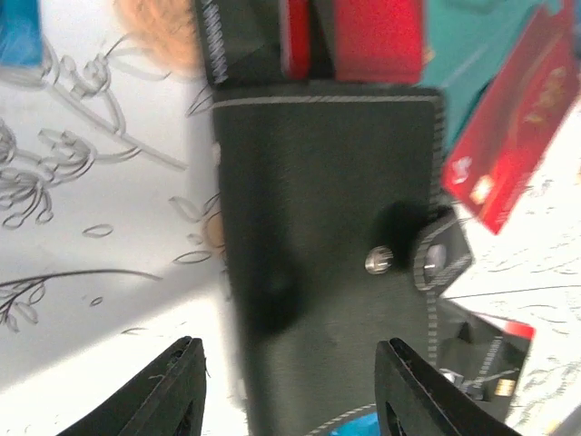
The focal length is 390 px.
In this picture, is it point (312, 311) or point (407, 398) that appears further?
point (312, 311)

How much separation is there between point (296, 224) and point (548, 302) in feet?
0.576

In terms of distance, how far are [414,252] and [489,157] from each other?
73 mm

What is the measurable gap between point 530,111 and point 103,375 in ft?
0.634

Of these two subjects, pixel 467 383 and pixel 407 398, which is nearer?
pixel 407 398

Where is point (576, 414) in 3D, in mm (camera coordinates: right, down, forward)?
(178, 122, 245)

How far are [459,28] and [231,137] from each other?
4.07 inches

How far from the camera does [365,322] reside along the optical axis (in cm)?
12.6

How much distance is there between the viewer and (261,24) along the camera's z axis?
114 millimetres

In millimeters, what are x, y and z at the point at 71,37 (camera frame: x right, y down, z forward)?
(-54, -44, 95)

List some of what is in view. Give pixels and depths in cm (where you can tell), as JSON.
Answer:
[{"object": "blue card", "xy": [353, 427]}, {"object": "holder", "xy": [325, 201], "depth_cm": 11.2}]

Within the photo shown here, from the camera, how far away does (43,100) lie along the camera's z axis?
3.71 inches

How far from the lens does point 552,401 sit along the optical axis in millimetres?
228

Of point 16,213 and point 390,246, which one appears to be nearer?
point 16,213

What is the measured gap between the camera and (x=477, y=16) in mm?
149

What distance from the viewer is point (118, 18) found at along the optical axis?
0.099 m

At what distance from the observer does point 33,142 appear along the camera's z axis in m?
0.095

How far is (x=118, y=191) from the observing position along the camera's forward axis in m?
0.105
